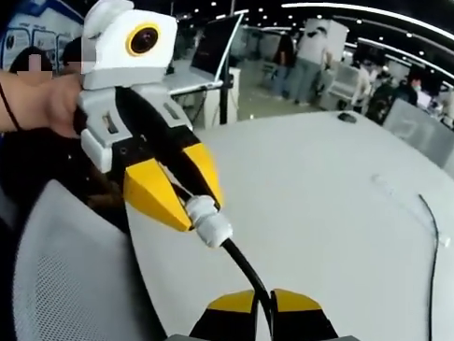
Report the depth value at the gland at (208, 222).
10.7 cm

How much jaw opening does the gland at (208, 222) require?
1.8 cm

